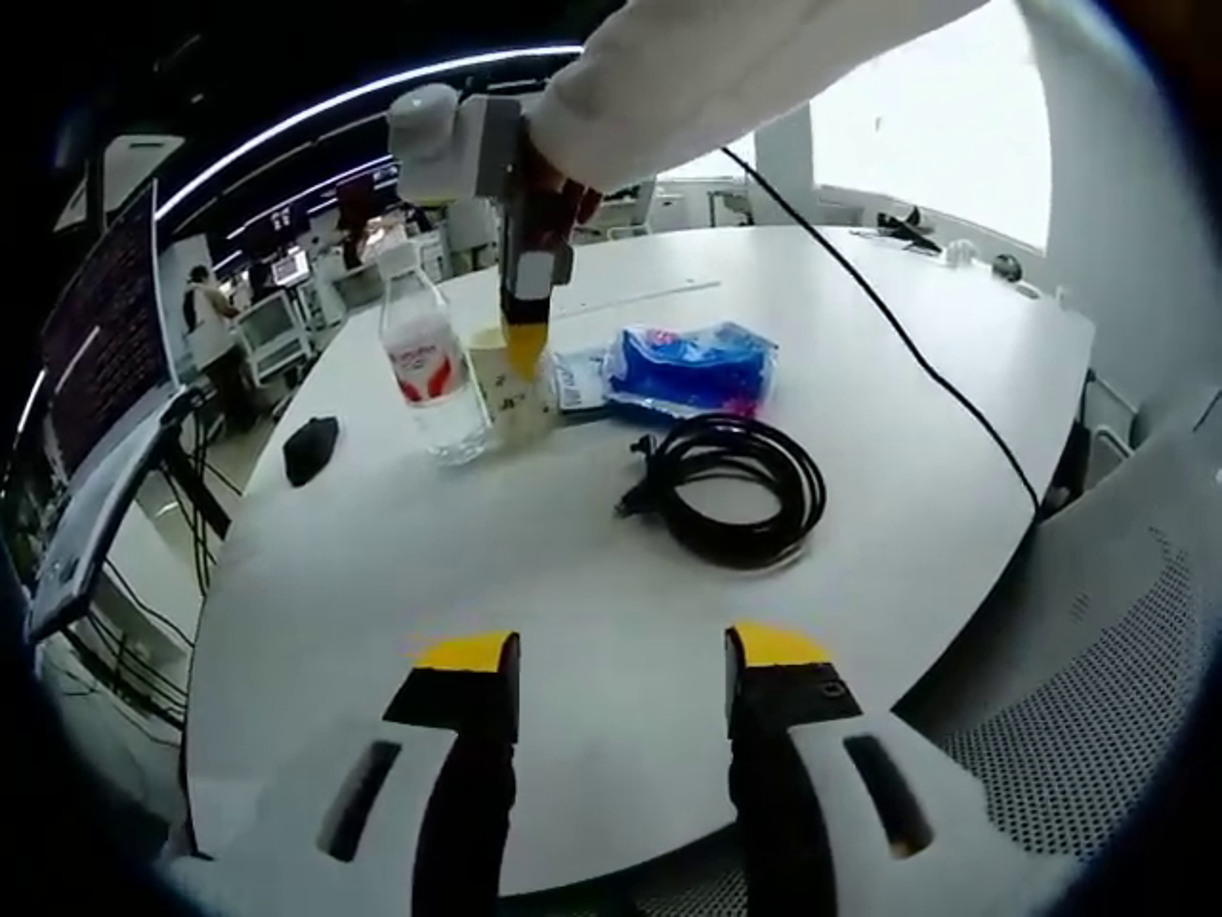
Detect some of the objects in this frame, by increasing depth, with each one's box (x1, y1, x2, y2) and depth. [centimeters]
1. clear plastic bottle: [380, 260, 489, 464]; 25.0 cm
2. coiled black cable: [617, 413, 827, 569]; 27.2 cm
3. blue plastic packet: [603, 323, 777, 418]; 30.5 cm
4. black computer mouse: [283, 416, 340, 487]; 32.0 cm

